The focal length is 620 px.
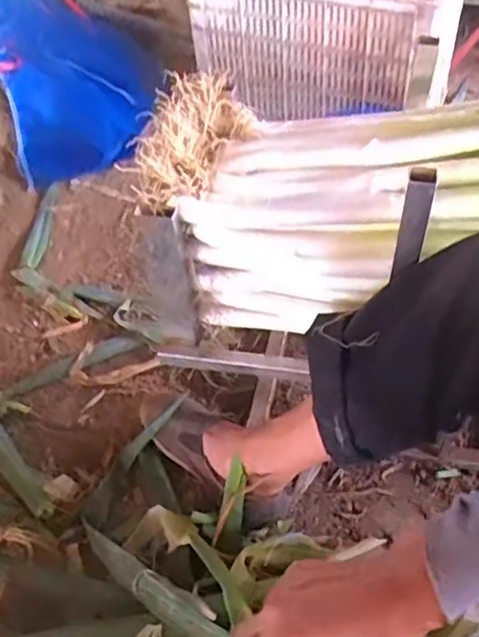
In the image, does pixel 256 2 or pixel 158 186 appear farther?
pixel 256 2

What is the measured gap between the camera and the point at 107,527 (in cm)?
82.0

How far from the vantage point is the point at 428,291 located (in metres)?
0.562

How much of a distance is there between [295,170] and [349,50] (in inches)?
28.93

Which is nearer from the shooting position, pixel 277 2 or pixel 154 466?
pixel 154 466

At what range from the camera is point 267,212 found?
66.8cm

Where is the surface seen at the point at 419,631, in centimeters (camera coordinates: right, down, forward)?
(10.7, 18.8, 33.9)

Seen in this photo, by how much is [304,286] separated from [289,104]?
0.850 m

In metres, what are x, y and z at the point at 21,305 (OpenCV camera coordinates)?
(-0.369, -0.014, 1.132)

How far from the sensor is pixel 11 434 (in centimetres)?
92.3

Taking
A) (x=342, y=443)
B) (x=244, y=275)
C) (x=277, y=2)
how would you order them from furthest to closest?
(x=277, y=2)
(x=244, y=275)
(x=342, y=443)

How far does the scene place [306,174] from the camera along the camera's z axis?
0.698 m

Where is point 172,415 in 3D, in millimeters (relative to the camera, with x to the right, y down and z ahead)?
(-90, 135, 851)

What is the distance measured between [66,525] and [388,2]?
3.541 feet

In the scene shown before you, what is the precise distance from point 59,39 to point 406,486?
1269 millimetres

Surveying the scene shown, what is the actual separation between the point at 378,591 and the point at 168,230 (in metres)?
0.432

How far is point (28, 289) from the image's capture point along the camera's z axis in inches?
45.43

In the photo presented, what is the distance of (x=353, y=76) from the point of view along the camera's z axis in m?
1.368

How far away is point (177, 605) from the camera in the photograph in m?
0.616

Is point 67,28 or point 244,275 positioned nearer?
point 244,275

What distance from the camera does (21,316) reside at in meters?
1.114

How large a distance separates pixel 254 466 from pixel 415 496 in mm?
241

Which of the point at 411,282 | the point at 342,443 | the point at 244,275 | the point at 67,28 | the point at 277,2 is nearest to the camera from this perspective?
the point at 411,282
